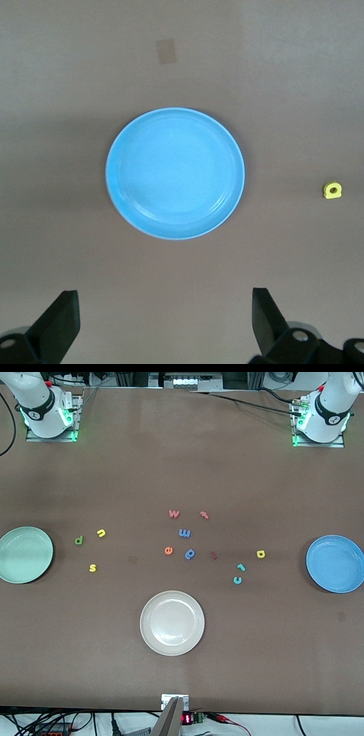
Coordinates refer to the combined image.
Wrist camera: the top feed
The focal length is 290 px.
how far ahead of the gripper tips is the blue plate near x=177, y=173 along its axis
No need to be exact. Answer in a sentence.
The blue plate near x=177, y=173 is 0.28 m ahead.
